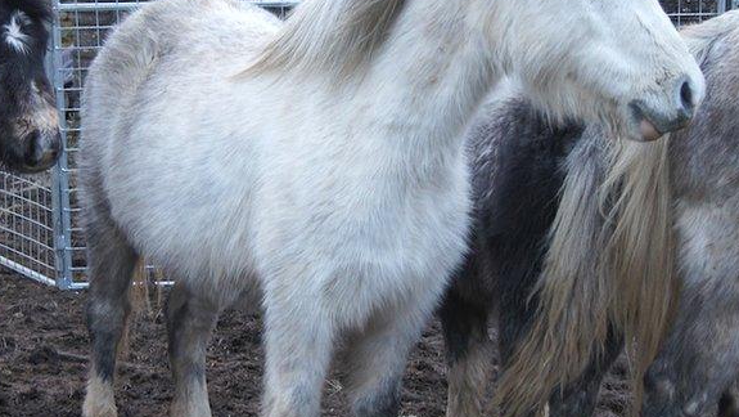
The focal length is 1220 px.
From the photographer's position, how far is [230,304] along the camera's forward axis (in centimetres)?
420

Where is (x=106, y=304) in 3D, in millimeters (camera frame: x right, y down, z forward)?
(-1041, 379, 4773)

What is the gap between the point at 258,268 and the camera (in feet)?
11.9

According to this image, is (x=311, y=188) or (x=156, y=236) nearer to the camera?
(x=311, y=188)

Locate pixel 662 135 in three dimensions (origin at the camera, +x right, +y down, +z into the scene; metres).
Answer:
(0.80, -0.20, 3.36)

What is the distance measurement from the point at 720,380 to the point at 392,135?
1.22m

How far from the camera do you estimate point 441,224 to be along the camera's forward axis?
3.62m

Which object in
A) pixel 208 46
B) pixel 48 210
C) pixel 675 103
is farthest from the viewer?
pixel 48 210

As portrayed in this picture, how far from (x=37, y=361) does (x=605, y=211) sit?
9.99 ft

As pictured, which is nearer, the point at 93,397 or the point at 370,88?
the point at 370,88

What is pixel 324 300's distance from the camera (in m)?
3.48

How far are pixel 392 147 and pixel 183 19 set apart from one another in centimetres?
153

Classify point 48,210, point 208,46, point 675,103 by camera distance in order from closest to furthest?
point 675,103
point 208,46
point 48,210

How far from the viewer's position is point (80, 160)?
16.0ft

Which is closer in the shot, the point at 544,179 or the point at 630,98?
the point at 630,98

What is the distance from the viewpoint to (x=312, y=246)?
11.4 feet

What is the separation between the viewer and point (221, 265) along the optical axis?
3.89 m

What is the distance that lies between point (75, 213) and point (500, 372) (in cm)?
383

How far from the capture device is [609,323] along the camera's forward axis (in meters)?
4.02

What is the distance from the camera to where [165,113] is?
422 cm

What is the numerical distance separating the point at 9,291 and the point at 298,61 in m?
3.61

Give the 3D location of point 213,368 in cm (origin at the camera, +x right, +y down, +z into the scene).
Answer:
(-73, 76, 573)

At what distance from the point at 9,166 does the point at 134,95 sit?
670 millimetres
